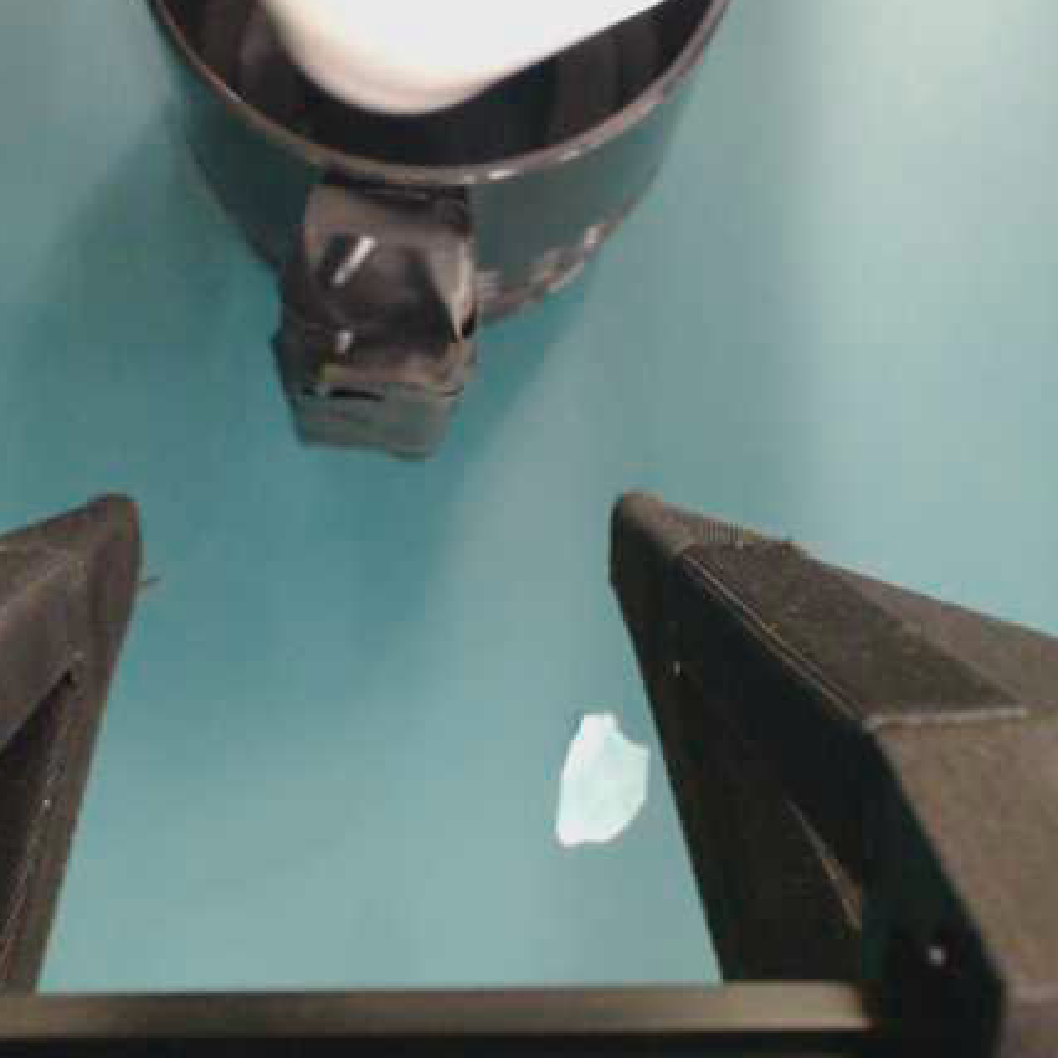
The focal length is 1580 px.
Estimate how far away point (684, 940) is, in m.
0.210
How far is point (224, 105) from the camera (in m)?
0.166
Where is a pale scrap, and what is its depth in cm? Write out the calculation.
Pixel: (599, 778)
Endpoints: (603, 711), (603, 845)
Apparent size = 845 - 711 = 134 px
Real size ≈ 1.8 cm
Distance = focal length · real size / apparent size = 1580 · 1.8 / 134 = 21.2 cm
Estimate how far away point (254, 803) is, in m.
0.214
